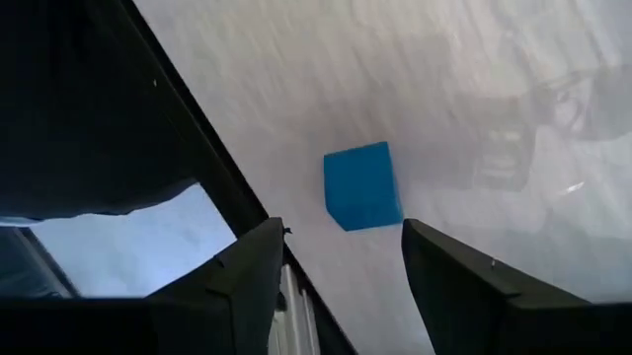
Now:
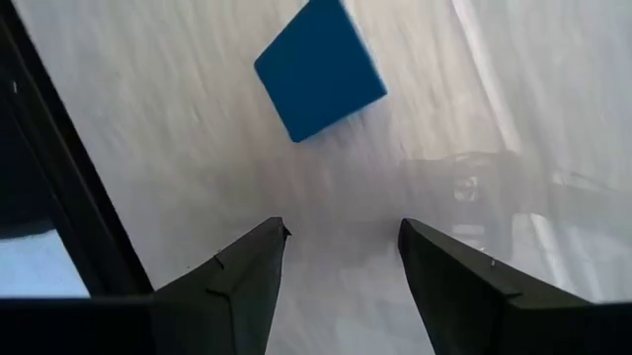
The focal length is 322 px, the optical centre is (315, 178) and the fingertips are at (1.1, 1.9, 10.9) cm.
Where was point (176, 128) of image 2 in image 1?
[268, 97]
